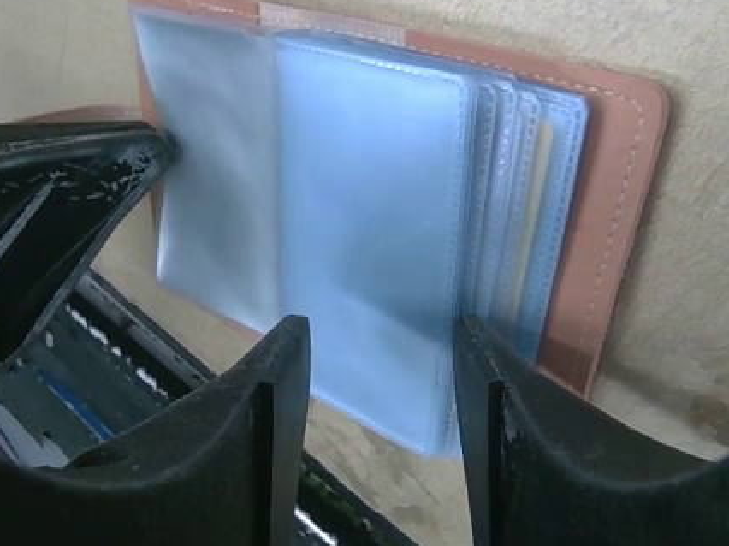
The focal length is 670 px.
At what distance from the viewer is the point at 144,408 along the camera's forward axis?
0.30 m

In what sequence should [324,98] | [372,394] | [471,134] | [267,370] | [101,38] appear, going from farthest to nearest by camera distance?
[101,38] → [372,394] → [324,98] → [471,134] → [267,370]

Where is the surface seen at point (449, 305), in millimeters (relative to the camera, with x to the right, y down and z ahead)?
(19, 7, 151)

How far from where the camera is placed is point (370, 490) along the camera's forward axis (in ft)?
0.72

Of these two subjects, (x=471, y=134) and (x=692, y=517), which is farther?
(x=471, y=134)

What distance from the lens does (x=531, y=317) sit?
147 millimetres

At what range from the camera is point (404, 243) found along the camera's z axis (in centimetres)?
15.3

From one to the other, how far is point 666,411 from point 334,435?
112 millimetres

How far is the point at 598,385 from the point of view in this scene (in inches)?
5.85

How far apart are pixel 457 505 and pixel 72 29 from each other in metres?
0.20

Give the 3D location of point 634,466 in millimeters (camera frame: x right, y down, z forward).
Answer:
(28, 20, 69)

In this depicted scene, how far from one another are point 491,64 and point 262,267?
3.53 inches

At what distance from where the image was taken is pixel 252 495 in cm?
8.6

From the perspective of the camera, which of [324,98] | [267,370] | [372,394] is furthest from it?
[372,394]

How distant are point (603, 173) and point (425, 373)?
0.210 ft

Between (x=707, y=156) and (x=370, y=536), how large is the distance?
0.561ft

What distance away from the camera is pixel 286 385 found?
111 mm

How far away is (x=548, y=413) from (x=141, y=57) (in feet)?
0.56

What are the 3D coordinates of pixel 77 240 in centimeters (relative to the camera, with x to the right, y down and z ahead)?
(-8.5, -1.0, 20.2)

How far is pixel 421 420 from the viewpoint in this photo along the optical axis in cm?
16.9

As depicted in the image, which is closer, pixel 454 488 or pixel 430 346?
pixel 430 346

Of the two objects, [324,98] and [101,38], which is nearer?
[324,98]

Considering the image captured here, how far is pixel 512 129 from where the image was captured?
0.13m
